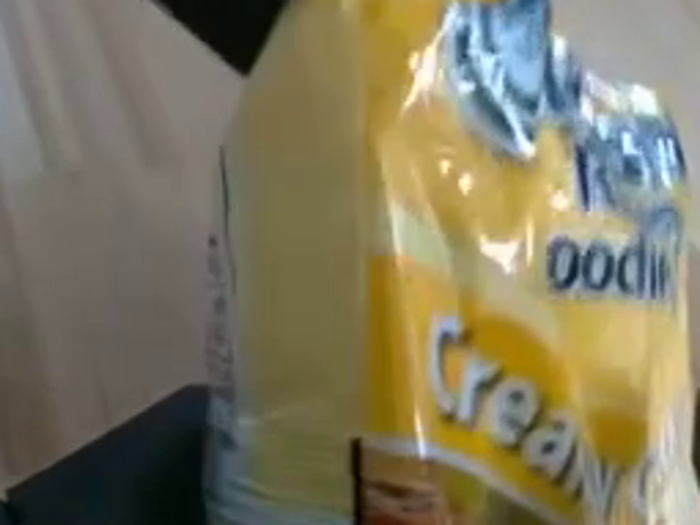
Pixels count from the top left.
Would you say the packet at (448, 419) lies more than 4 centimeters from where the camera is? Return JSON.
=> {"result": true}
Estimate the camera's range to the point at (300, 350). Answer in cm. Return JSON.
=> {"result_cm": 7.9}
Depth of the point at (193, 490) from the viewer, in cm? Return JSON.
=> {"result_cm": 8.9}
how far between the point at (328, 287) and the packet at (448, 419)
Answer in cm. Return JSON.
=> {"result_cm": 1.6}
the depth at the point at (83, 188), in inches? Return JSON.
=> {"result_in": 7.9}
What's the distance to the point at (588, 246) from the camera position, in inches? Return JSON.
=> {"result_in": 3.7}
